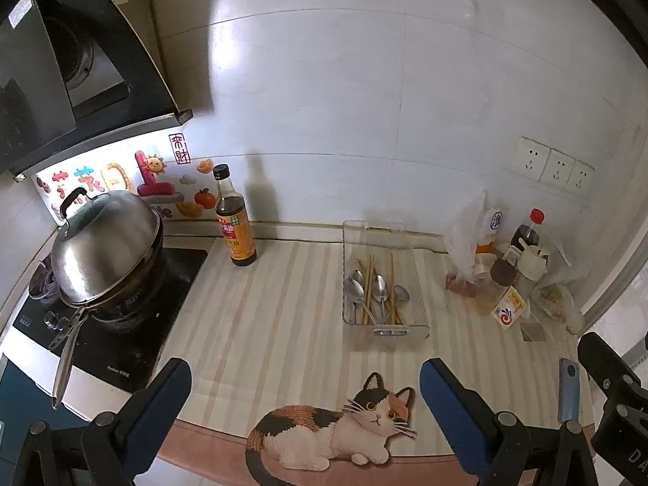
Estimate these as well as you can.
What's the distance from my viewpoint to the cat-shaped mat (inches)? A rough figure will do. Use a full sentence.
The cat-shaped mat appears at a camera distance of 16 inches.
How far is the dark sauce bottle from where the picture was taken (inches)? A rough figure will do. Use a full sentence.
The depth of the dark sauce bottle is 21 inches.
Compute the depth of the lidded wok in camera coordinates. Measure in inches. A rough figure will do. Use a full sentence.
The lidded wok appears at a camera distance of 16 inches.
